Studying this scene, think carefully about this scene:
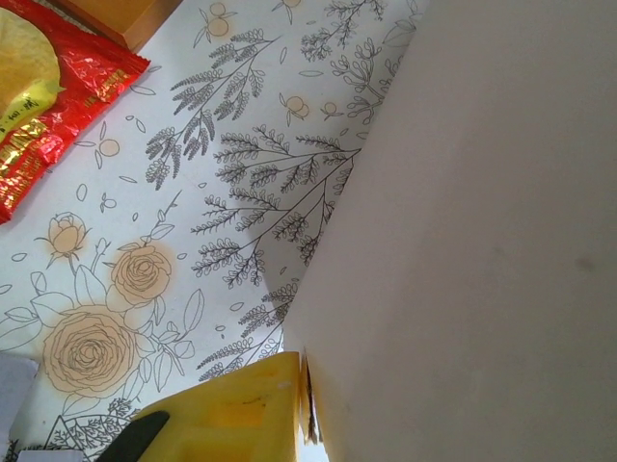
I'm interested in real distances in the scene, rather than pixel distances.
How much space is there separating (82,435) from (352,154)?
19.0 centimetres

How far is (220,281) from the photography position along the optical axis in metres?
0.19

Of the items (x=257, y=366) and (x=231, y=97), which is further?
(x=231, y=97)

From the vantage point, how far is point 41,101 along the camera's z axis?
0.551 ft

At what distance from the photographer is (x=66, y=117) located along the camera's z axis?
17.1cm

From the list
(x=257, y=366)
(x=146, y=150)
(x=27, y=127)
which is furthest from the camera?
(x=146, y=150)

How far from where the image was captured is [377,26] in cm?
22.9

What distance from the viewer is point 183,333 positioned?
18.1 cm

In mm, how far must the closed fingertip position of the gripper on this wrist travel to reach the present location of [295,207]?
118

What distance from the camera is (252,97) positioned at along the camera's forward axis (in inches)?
8.10

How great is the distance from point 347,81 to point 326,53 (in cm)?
2.1

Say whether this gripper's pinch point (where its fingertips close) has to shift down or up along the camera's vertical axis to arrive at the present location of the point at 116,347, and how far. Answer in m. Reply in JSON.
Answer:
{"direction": "down", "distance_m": 0.020}

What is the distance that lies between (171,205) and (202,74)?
0.07m

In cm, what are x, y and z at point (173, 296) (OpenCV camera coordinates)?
(-6.8, 3.2, 18.3)

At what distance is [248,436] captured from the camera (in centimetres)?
5.8

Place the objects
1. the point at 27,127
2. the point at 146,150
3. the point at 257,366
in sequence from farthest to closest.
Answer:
the point at 146,150 → the point at 27,127 → the point at 257,366

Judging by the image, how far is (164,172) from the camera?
0.625ft

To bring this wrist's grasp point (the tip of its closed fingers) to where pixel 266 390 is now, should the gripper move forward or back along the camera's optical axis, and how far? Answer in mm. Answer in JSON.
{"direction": "back", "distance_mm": 22}

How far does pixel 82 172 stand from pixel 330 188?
4.92 inches

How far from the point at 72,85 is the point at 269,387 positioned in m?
0.17

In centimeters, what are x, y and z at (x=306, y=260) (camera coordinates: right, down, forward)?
(-0.3, 1.5, 19.9)

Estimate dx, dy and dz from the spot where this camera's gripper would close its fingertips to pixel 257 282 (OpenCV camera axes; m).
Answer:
(-0.029, -0.008, 0.098)

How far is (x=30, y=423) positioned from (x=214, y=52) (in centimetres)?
20.0

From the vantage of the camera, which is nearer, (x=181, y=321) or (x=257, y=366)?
(x=257, y=366)

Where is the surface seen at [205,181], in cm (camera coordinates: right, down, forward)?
(-5.5, -2.6, 19.4)

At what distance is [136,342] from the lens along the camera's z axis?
6.94 inches
